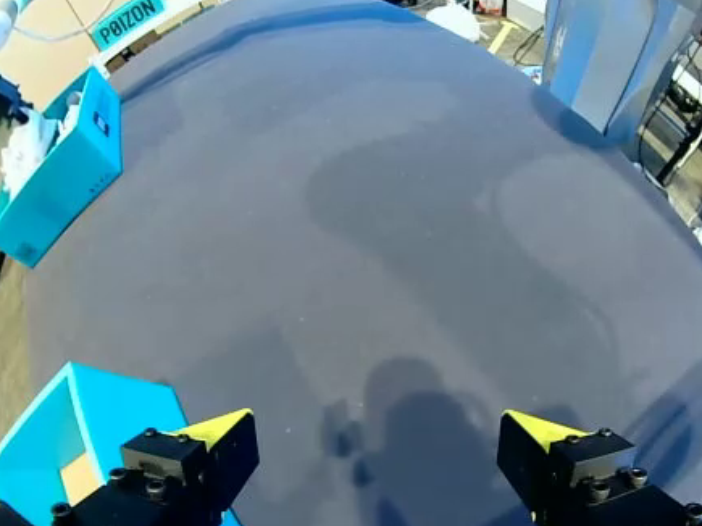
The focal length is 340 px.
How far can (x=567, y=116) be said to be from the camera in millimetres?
385

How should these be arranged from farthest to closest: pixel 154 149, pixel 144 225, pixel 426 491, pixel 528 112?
pixel 154 149, pixel 144 225, pixel 528 112, pixel 426 491

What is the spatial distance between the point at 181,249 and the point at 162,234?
5.1cm

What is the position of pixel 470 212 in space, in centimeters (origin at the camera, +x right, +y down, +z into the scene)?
(12.6, -5.5, 34.5)

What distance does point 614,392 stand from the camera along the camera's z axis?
0.781 feet

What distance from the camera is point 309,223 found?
1.223 ft

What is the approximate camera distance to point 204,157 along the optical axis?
18.15 inches

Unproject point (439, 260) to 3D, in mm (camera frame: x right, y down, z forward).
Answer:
(87, -3, 328)

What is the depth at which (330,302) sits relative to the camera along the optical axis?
33.0 centimetres

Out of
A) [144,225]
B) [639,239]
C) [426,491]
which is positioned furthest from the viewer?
[144,225]

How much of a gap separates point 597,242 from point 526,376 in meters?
0.174

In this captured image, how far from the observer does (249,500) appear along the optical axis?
258 mm

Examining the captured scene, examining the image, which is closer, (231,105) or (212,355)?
(212,355)

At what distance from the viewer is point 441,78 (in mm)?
450

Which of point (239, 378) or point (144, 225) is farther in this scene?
point (144, 225)

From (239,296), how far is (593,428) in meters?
0.382

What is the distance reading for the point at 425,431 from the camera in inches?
10.38

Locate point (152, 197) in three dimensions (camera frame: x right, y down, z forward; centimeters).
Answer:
(-30.3, -10.3, 45.0)

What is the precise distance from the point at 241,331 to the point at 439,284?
0.671 ft

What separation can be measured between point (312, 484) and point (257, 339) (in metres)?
0.151

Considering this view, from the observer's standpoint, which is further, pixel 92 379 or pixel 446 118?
pixel 446 118

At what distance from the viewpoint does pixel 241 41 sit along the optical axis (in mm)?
630

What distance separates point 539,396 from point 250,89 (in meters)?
0.602
